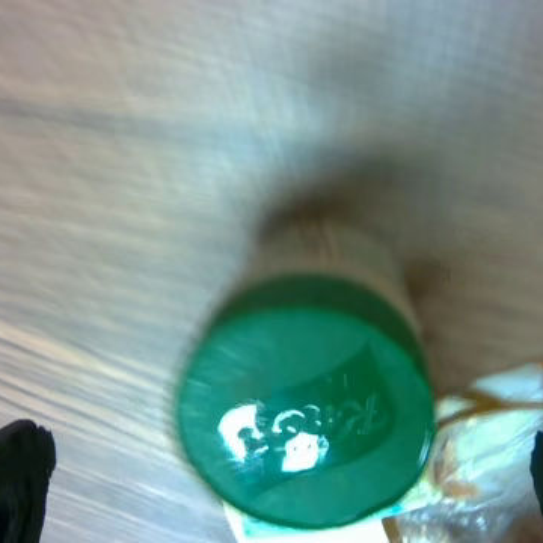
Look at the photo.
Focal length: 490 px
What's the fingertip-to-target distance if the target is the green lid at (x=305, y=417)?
2.4 centimeters
